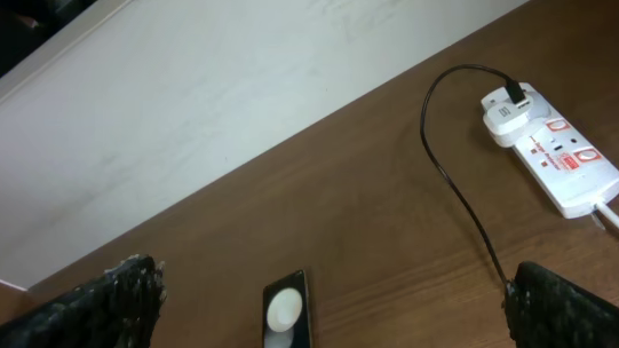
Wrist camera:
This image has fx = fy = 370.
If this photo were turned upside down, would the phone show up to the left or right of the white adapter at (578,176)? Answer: right
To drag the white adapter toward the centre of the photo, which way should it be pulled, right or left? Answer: left
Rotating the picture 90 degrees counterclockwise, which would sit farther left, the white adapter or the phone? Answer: the white adapter
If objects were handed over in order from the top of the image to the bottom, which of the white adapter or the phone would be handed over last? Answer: the phone
